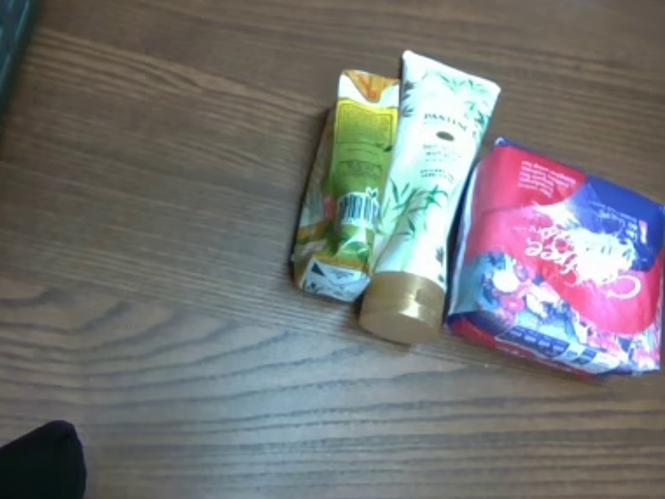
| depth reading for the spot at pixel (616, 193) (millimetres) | 362 |
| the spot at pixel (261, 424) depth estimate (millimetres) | 326 |
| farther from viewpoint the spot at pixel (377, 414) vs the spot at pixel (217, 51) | spot at pixel (217, 51) |
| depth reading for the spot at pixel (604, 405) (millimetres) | 373 |
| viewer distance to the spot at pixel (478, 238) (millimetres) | 340 |
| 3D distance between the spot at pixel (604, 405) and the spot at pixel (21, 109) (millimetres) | 419 |
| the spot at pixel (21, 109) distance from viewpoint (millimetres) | 355 |
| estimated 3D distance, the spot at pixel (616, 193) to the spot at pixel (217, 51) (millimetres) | 285 |
